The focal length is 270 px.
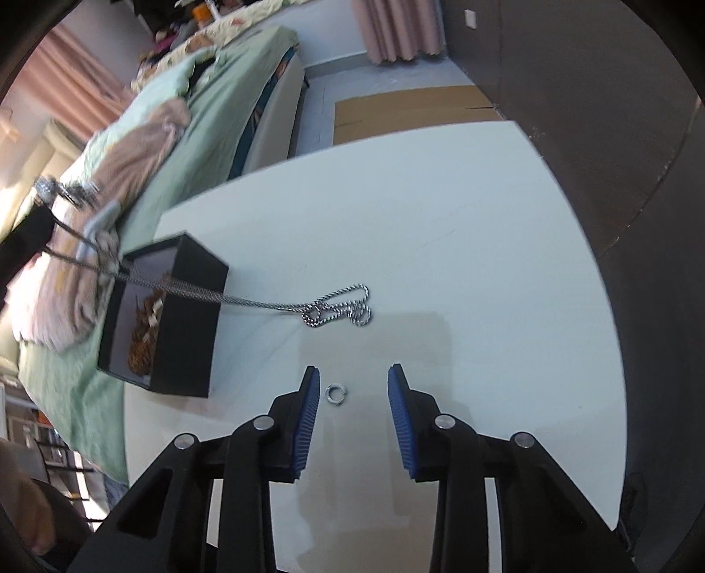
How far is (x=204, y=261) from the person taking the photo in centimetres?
18.9

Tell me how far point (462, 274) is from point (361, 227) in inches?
3.21

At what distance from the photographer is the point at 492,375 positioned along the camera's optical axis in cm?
13.8

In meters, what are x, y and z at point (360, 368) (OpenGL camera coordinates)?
(0.005, -0.041, -0.163)

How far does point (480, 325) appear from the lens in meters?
0.15

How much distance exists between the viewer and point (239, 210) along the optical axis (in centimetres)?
24.5

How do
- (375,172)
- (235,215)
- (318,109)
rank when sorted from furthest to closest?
(318,109), (235,215), (375,172)

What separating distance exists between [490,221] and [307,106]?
1.36 meters

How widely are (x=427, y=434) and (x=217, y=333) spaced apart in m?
0.18

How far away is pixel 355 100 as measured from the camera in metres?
1.01

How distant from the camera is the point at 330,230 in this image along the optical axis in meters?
0.20

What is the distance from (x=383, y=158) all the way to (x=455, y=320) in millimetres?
157

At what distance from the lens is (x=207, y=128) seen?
1.339ft

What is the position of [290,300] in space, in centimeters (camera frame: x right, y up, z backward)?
(-4.5, 0.1, -19.3)

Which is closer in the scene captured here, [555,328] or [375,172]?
[555,328]

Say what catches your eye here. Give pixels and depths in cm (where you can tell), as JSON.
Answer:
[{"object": "chain necklace", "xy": [339, 308]}, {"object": "table", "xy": [485, 265], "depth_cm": 16.1}, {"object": "box", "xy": [194, 325], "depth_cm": 17.6}, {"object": "ring", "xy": [336, 393]}]

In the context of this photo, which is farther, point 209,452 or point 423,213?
point 423,213

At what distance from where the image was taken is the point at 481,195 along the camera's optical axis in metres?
0.18
